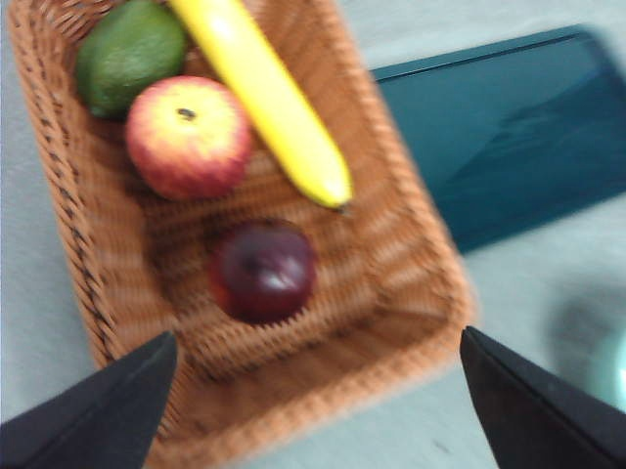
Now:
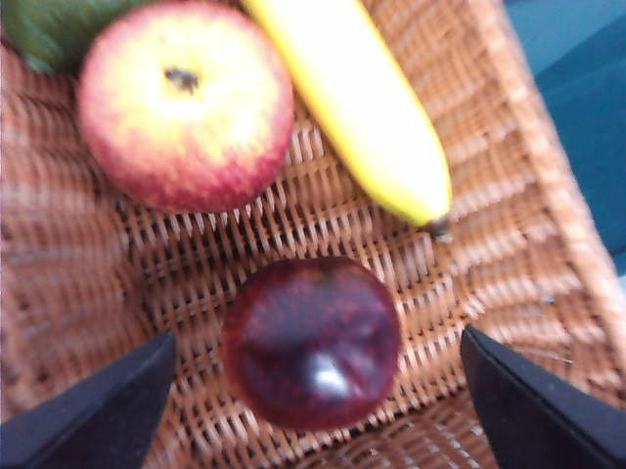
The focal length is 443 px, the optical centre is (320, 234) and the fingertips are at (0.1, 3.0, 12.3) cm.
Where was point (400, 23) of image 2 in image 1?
[317, 90]
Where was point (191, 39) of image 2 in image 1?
[191, 94]
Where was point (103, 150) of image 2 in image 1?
[140, 152]
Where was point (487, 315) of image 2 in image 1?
[381, 272]
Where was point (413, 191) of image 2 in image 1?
[323, 184]
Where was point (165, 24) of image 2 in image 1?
[177, 87]
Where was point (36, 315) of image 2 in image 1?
[98, 250]
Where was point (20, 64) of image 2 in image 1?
[86, 113]
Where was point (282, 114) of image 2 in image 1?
[244, 135]
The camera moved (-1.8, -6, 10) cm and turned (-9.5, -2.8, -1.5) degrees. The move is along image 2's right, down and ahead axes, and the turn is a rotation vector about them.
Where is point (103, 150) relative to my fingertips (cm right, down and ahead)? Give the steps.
In image 1: (140, 152)
Lens distortion: small
Corrected for the turn = (140, 152) rotated by (9.5, 2.8, 1.5) degrees = (160, 71)
Shift in y = 71 - 150 = -79 px
Pixels from centre = 71 - 234 = -163 px
Depth = (focal length · move down - pixels from centre · move ahead) / shift = (443 · (-6) - (-163) · 10) / (-79) = (-2658 - (-1630)) / (-79) = -1028 / (-79) = 13.0 cm
Right of the camera = (x - centre x) · depth / focal length = (103 - 320) · 13.0 / 443 = -6.4 cm
Down from the camera = (y - centre y) · depth / focal length = (150 - 234) · 13.0 / 443 = -2.5 cm
From the fingertips = (right, down, depth) - fingertips = (-6.4, -2.5, 13.0) - (0.1, 3.0, 12.3) = (-6.5, -5.5, 0.7) cm
Is that point where the fingertips would close? no
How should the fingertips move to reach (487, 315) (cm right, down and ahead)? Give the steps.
In image 1: (381, 272)
Lens distortion: small
Corrected for the turn = (381, 272) rotated by (9.5, 2.8, 1.5) degrees = (403, 200)
Shift in y = 200 - 315 = -115 px
Pixels from centre = 200 - 234 = -34 px
Depth = (focal length · move down - pixels from centre · move ahead) / shift = (443 · (-6) - (-34) · 10) / (-115) = (-2658 - (-340)) / (-115) = -2318 / (-115) = 20.2 cm
Right of the camera = (x - centre x) · depth / focal length = (487 - 320) · 20.2 / 443 = 7.6 cm
Down from the camera = (y - centre y) · depth / focal length = (315 - 234) · 20.2 / 443 = 3.7 cm
From the fingertips = (right, down, depth) - fingertips = (7.6, 3.7, 20.2) - (0.1, 3.0, 12.3) = (7.5, 0.7, 7.9) cm
Is that point where the fingertips would close? no
